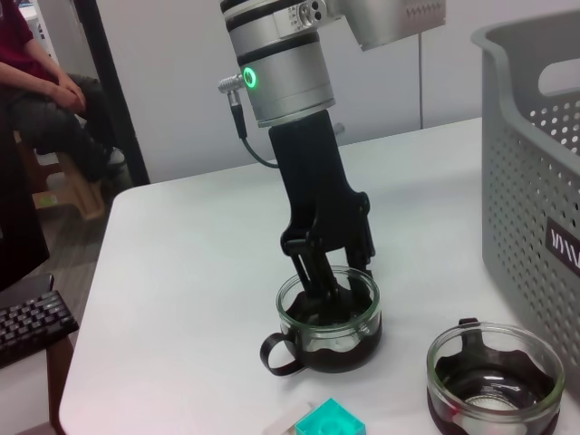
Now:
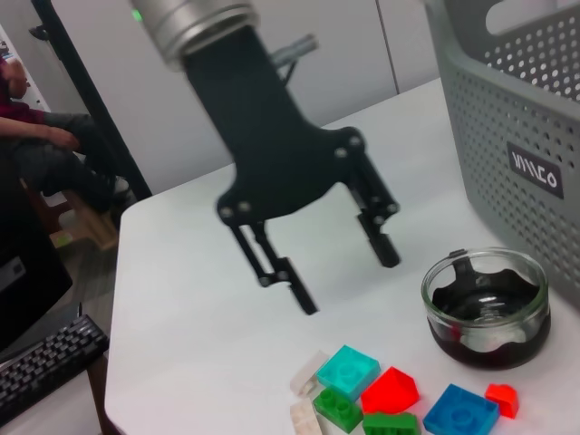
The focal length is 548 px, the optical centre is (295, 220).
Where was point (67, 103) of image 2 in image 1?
[79, 65]
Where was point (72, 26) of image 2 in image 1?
out of view
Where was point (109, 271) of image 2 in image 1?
[88, 243]
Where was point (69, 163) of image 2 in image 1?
[69, 125]
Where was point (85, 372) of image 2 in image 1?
[45, 351]
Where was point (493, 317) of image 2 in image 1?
[495, 399]
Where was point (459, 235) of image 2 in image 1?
[468, 296]
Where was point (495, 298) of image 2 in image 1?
[501, 379]
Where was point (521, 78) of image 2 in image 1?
[563, 145]
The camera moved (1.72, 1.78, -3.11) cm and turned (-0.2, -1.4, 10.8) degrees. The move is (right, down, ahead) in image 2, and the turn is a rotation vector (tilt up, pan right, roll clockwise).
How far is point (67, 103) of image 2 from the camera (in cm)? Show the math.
Match in image 1: (79, 65)
Lens distortion: small
With the camera's turn undone = (79, 65) rotated by (0.2, 1.4, -10.8) degrees = (69, 106)
Parallax in y = 106 - 103 = 3 px, too small to triangulate
Depth by eye ~ 317.6 cm
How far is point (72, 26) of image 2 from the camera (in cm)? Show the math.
Match in image 1: out of view, so can't triangulate
Depth by eye ~ 67.7 cm
